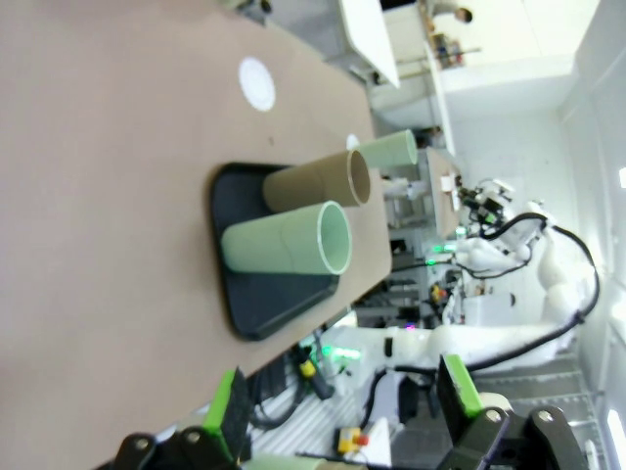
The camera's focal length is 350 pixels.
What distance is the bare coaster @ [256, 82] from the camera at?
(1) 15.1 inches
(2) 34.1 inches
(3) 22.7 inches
3

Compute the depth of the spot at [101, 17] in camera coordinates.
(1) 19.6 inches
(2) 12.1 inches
2

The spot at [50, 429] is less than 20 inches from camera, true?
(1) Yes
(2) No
1

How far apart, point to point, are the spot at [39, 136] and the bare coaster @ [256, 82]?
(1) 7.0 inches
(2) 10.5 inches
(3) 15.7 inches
3

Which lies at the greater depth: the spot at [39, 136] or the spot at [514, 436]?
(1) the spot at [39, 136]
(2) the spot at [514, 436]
1

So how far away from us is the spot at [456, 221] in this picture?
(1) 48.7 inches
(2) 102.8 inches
2

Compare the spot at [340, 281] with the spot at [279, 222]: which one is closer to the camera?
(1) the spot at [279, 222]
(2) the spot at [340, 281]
1

